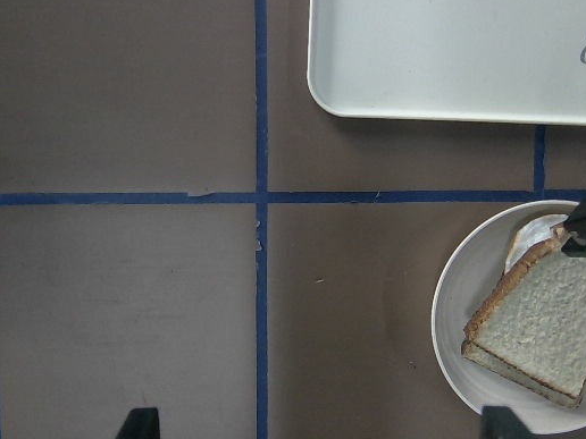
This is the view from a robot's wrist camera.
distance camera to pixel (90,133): 44.8cm
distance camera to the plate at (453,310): 46.2cm
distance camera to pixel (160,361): 46.5cm
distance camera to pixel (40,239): 45.4cm
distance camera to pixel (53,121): 44.7cm
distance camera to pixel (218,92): 44.9cm
